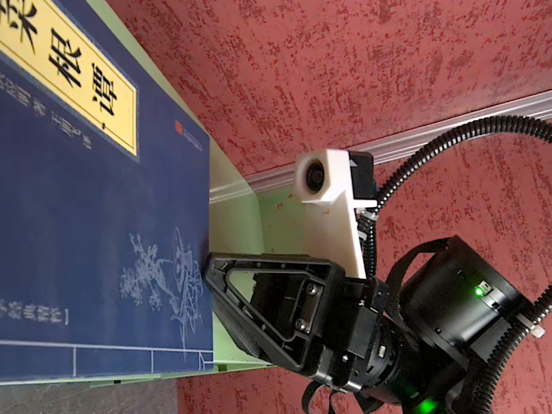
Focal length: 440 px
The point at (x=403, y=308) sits 0.325 meters from the camera.
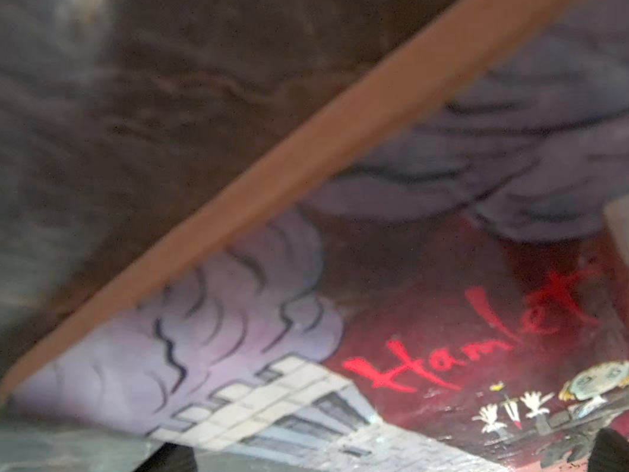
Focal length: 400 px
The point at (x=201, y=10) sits 0.038 meters from the camera.
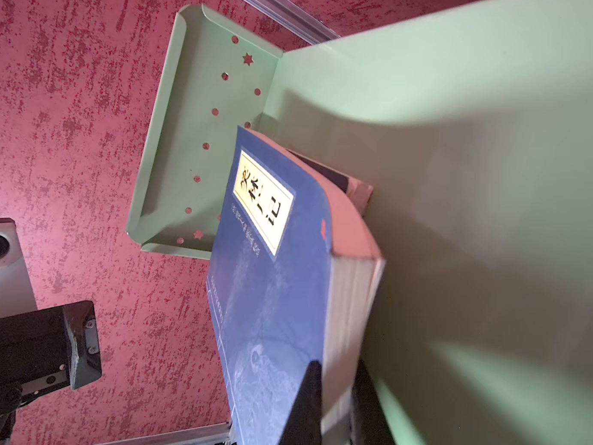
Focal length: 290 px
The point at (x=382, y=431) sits 0.065 meters from the camera.
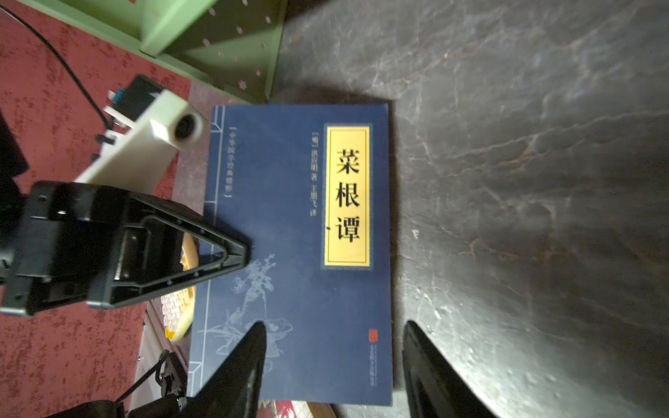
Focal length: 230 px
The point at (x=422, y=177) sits 0.155 meters from the camera.
